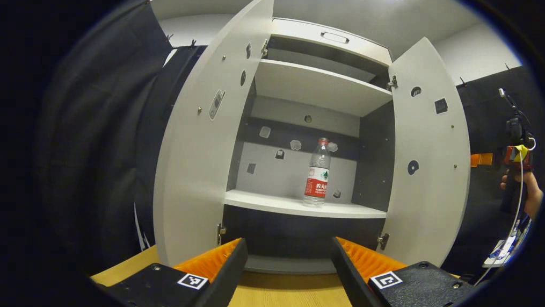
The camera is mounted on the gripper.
Please compute the straight-line distance between the surface at 336,55 and the surface at 206,114.
A: 61cm B: 93cm
=> A
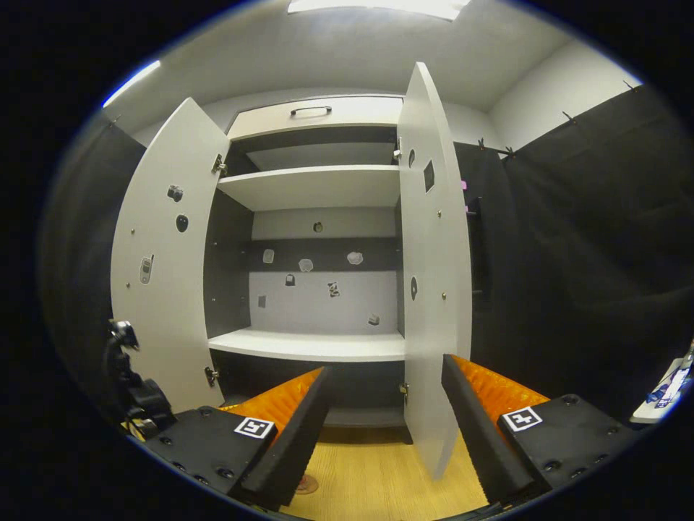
Please compute the straight-line distance between the surface at 469,165 and the surface at 470,125.
A: 58cm B: 28cm C: 119cm D: 14cm
=> C
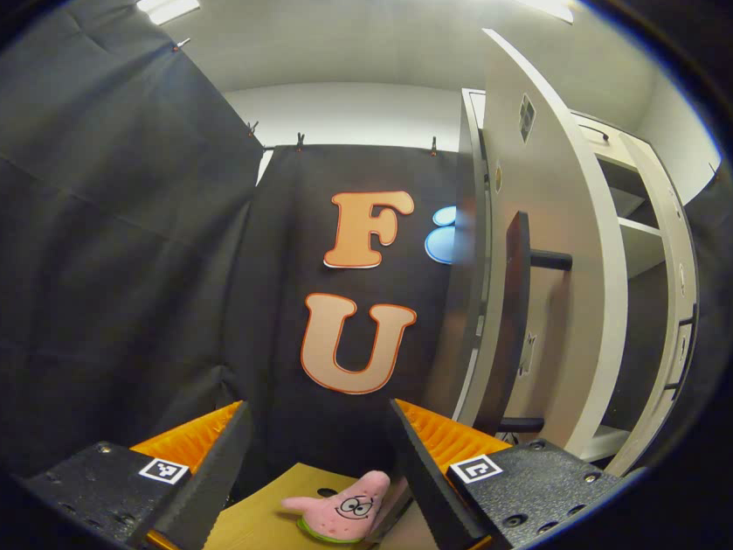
Please compute the straight-line distance between the surface at 425,453 and the surface at 328,270.
A: 166cm B: 76cm
=> B
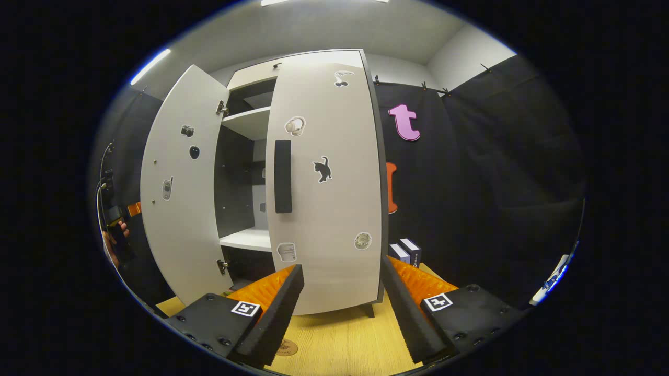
Please compute the straight-line distance between the surface at 379,115 and the surface at 330,94.
A: 29cm B: 15cm
=> B
